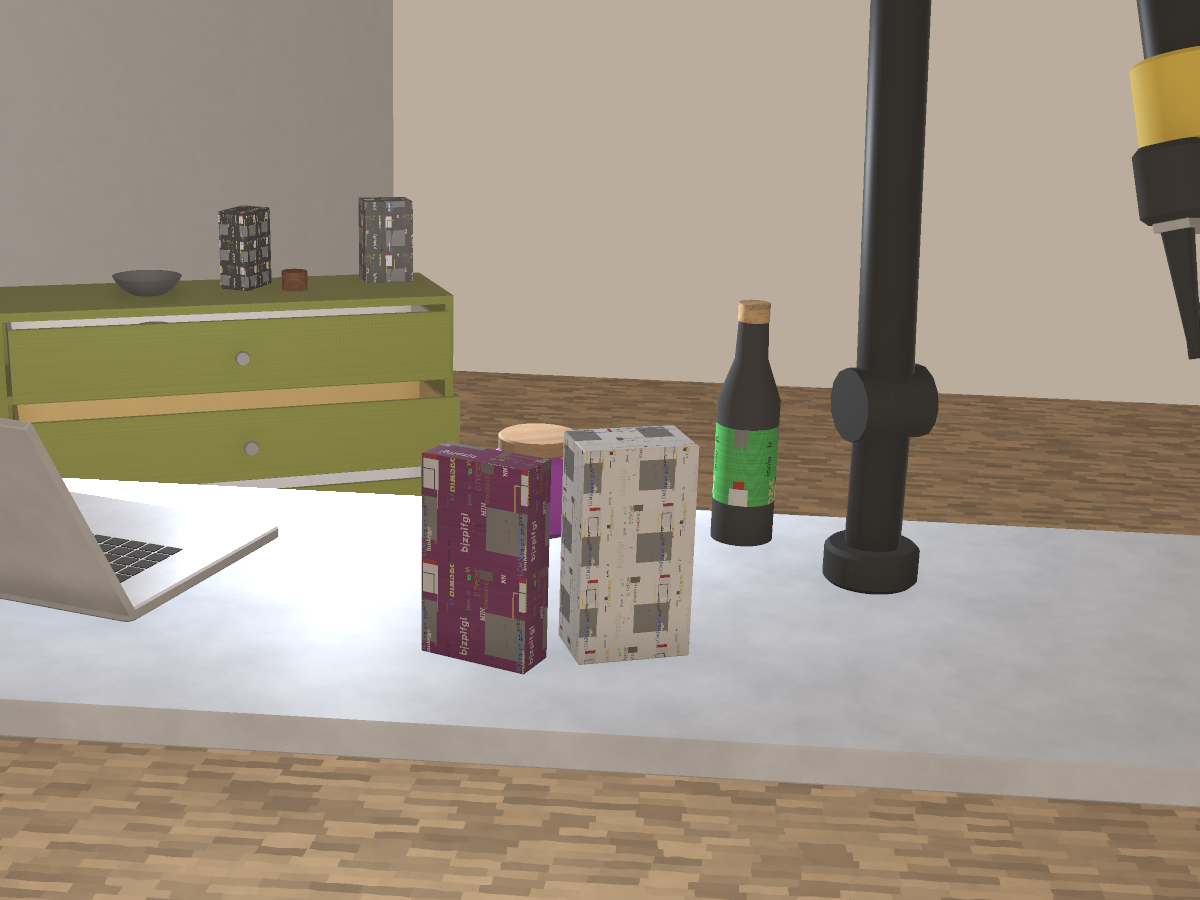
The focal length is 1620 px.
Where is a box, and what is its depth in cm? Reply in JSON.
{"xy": [485, 555], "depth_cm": 123.7}
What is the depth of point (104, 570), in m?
1.277
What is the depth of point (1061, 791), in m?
1.142
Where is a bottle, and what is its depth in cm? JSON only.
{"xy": [747, 436], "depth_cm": 151.8}
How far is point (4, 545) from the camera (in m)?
1.297
